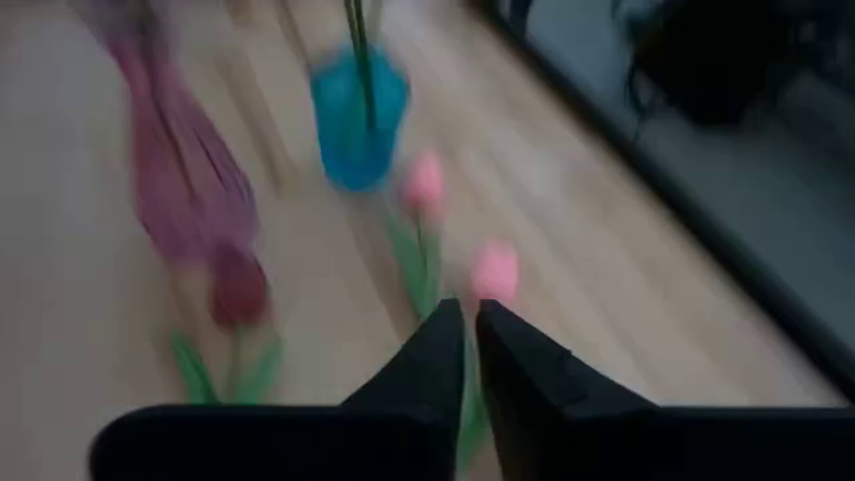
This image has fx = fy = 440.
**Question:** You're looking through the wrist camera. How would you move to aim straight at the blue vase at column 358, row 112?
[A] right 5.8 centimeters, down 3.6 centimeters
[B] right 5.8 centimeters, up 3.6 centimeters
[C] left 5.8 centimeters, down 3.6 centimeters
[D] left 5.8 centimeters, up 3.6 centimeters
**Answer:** D

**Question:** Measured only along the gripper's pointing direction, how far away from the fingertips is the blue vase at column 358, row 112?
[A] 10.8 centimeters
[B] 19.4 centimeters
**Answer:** B

